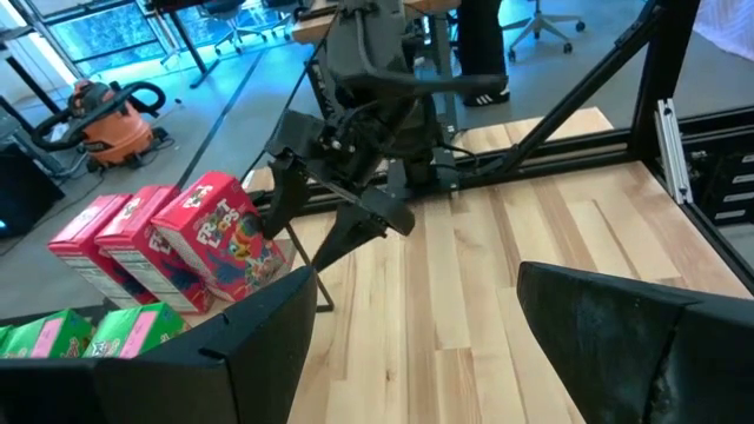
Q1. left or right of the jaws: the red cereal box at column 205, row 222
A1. left

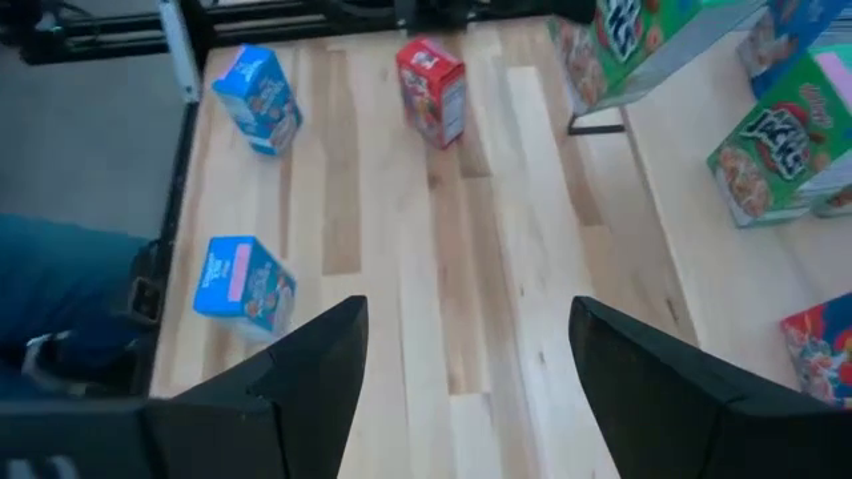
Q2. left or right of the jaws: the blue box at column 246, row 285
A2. left

